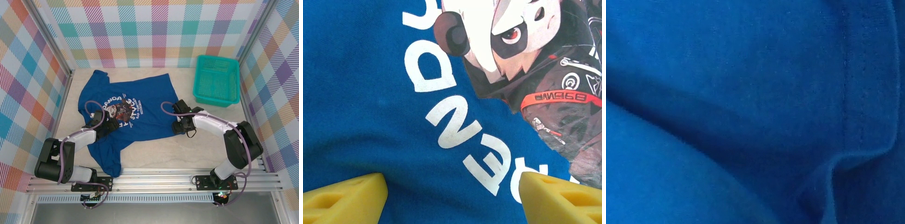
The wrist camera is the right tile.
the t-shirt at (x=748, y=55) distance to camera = 11.7 cm
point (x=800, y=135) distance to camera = 11.8 cm
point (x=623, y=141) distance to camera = 12.2 cm
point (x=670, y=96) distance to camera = 12.0 cm
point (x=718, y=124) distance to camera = 12.0 cm
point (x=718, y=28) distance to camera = 11.7 cm
